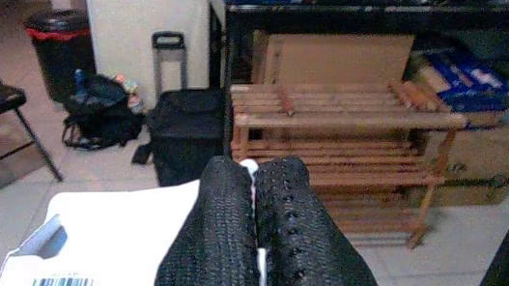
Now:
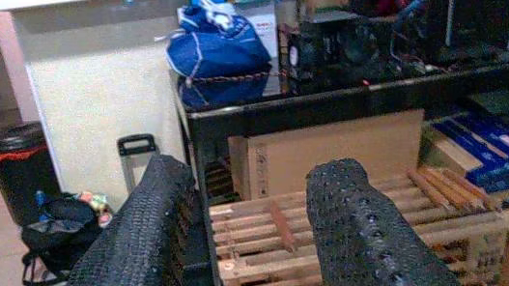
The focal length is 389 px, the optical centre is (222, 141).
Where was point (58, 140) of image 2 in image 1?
[100, 26]
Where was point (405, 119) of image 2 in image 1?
[398, 42]
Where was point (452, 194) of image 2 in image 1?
[416, 98]
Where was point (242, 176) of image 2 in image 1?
[260, 66]
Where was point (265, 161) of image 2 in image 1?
[280, 56]
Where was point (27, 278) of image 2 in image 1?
[66, 138]
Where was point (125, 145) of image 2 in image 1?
[158, 39]
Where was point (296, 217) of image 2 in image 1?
[297, 98]
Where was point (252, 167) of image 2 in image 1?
[269, 59]
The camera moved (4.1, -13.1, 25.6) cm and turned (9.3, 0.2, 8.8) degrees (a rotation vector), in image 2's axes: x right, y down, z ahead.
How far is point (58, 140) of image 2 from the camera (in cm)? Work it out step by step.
In image 1: (100, 26)
Lens distortion: small
With the camera's turn undone = (100, 26) rotated by (-9.3, -0.2, -8.8) degrees = (91, 111)
Shift in x = 91 − 58 = 33 px
Pixels from centre = 91 − 222 = -131 px
Depth = (focal length × move right − pixels from centre × move ahead) ÷ shift = (389 × 4.1 − (-131) × 25.6) ÷ 33 = (1594.9 − (-3353.6)) ÷ 33 = 4948.5 ÷ 33 = 150.0 cm
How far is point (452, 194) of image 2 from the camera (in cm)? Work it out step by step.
In image 1: (416, 98)
Lens distortion: small
With the camera's turn undone = (416, 98) rotated by (-9.3, -0.2, -8.8) degrees = (408, 132)
Shift in y = 132 − 194 = -62 px
Pixels from centre = 132 − 141 = -9 px
Depth = (focal length × move down − pixels from centre × move ahead) ÷ shift = (389 × (-13.1) − (-9) × 25.6) ÷ (-62) = (-5095.9 − (-230.4)) ÷ (-62) = -4865.5 ÷ (-62) = 78.5 cm
